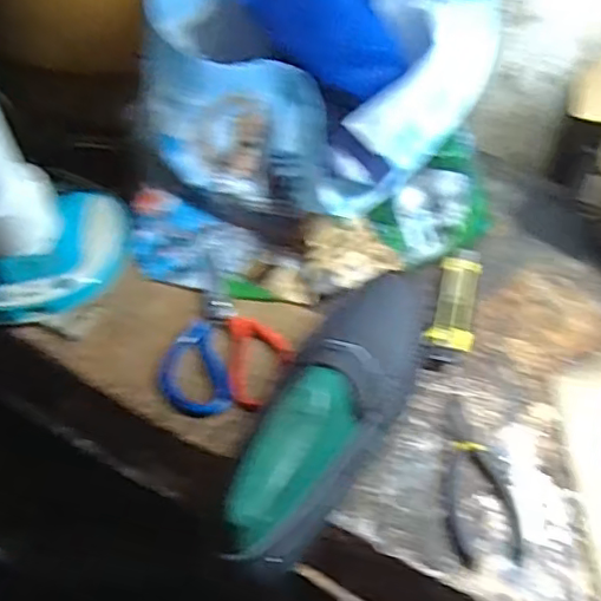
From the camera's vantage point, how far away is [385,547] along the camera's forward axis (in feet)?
1.660

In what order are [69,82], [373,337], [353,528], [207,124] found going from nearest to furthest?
[353,528] → [373,337] → [207,124] → [69,82]

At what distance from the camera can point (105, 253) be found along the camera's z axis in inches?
27.02

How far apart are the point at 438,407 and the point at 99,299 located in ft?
1.110

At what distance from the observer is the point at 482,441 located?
0.561 meters

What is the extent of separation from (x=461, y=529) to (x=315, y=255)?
0.282m

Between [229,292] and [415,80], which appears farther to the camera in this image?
[229,292]

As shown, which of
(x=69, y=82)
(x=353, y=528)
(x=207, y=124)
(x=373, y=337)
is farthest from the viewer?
(x=69, y=82)

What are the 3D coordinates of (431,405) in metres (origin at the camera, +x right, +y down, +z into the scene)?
(0.116, 0.093, 0.591)

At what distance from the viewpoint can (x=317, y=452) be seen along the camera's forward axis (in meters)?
0.478

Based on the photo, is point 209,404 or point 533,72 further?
point 533,72

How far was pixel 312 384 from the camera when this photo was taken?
0.488m

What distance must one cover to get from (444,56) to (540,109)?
1.064 ft

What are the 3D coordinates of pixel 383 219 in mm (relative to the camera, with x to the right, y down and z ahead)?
(83, -80, 684)

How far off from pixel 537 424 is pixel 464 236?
0.209m

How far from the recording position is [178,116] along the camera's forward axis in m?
0.627

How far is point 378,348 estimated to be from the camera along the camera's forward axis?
0.574 meters

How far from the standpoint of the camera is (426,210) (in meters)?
0.677

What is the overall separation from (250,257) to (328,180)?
12.1 centimetres

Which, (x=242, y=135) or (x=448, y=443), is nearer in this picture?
(x=448, y=443)

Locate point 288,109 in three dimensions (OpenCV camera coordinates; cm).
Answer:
(-0.9, -17.3, 64.6)

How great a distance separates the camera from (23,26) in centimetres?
72.9

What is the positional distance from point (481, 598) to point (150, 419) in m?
0.306
